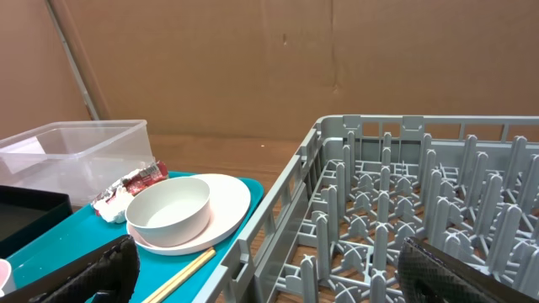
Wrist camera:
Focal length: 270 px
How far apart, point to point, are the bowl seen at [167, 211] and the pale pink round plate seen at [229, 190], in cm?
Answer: Just about 10.3 cm.
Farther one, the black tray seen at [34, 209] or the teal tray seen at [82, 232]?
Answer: Probably the black tray.
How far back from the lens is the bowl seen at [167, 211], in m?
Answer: Around 0.432 m.
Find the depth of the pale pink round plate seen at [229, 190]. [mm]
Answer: Somewhere near 456 mm.
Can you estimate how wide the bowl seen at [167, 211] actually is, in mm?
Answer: Approximately 115 mm.
